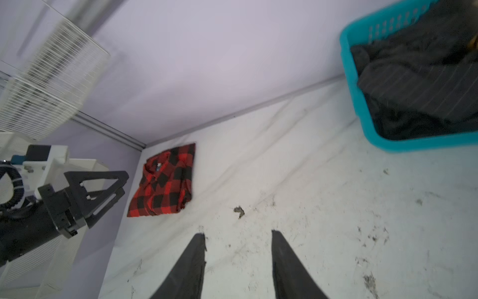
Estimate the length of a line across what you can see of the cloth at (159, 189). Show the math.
Real span ≈ 19.1 cm
Opposite edges: (158, 214), (163, 151)
Span in pixels = √((163 − 158)² + (214 − 151)²) = 63 px
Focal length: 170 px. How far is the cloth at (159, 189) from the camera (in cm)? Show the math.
Distance = focal length × real span / span in pixels = 170 × 19.1 / 63 = 51.5 cm
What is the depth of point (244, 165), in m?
0.454
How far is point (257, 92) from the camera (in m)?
0.490
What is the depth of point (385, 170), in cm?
29.7
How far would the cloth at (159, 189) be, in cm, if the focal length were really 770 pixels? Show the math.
Distance = focal length × real span / span in pixels = 770 × 19.1 / 63 = 233.4 cm
